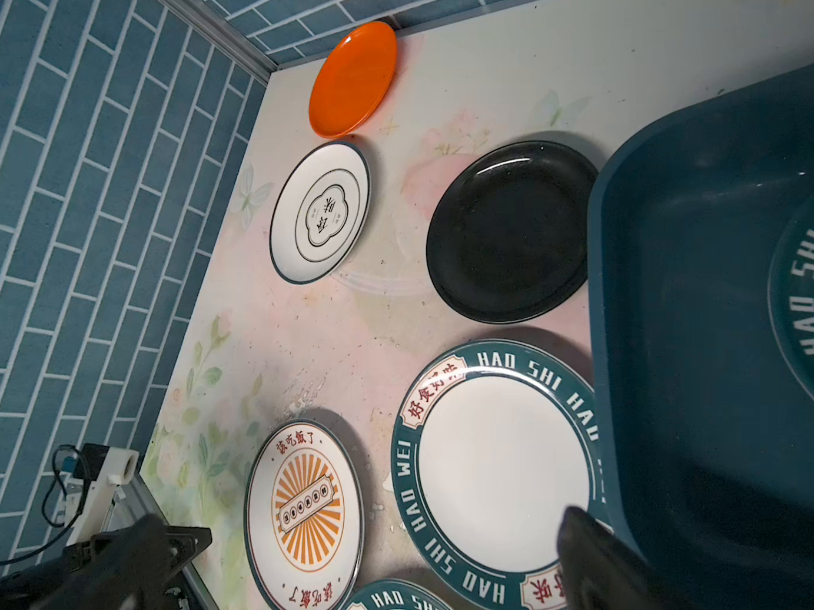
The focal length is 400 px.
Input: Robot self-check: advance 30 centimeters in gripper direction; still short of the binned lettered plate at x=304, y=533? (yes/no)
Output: No.
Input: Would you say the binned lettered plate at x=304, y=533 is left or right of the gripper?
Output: left
